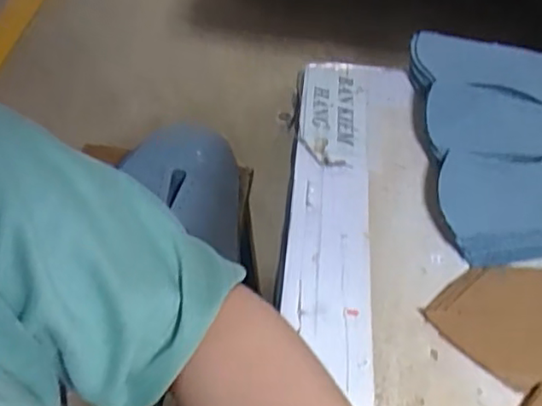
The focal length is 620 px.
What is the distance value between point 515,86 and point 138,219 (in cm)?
35.5

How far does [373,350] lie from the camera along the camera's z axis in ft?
1.221

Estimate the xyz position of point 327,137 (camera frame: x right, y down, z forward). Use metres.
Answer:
(0.046, -0.053, 0.489)

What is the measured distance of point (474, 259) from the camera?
41.3 centimetres

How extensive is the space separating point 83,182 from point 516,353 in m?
0.267

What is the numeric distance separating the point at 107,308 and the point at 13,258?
5.2cm

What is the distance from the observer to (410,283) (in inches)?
16.13

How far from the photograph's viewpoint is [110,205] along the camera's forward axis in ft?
0.906

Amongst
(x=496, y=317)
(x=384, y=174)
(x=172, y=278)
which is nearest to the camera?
(x=172, y=278)

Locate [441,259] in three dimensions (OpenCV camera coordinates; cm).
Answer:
(11.8, 3.8, 42.4)

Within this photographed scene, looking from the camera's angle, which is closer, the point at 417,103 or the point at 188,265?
the point at 188,265

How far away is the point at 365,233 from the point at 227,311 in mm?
153

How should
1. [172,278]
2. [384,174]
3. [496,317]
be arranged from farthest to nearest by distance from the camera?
[384,174] → [496,317] → [172,278]

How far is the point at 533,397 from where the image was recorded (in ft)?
1.166

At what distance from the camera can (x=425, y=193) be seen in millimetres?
455

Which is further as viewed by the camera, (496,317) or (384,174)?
(384,174)

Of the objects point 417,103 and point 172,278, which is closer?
point 172,278

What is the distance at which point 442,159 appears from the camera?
45.5 cm

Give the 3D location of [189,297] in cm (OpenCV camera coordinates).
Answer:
(-3.8, 4.4, 29.5)

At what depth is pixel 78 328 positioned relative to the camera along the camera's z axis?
26.2cm

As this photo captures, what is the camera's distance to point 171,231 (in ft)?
0.975

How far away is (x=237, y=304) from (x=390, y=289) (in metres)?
0.131

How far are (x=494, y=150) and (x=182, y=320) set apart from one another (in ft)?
0.923
